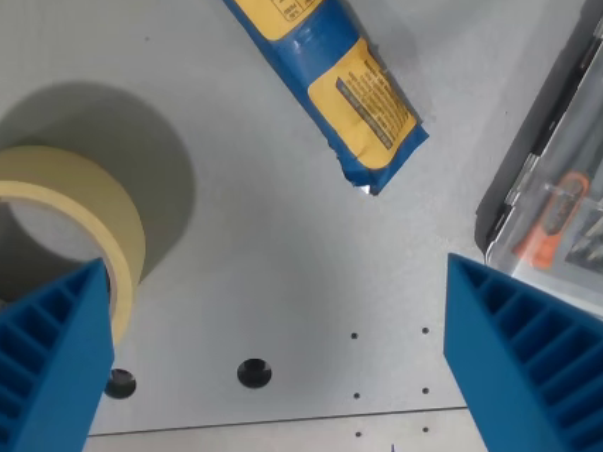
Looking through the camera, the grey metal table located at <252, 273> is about 418 millimetres away.
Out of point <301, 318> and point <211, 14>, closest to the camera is point <211, 14>.
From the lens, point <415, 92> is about 387 millimetres away.
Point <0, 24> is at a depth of 368 millimetres.
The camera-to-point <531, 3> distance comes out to 375 millimetres.
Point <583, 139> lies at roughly 384 millimetres from the camera.
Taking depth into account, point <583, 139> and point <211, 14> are 172 millimetres apart.
